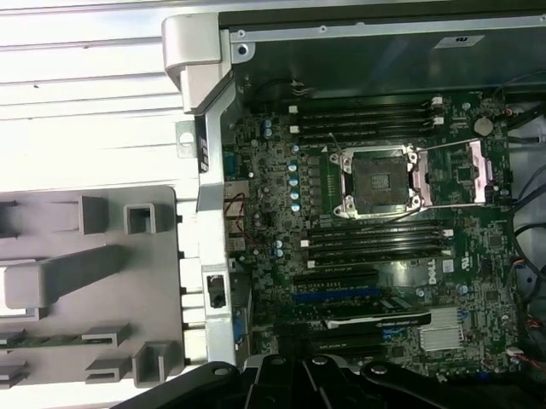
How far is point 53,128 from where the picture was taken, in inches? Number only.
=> 14.4
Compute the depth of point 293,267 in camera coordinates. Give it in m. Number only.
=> 0.355
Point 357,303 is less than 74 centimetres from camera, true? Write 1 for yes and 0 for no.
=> 1
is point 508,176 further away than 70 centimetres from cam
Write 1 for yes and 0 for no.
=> 0
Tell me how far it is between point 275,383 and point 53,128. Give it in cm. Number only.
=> 38.7
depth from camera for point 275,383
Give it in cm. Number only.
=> 9.8
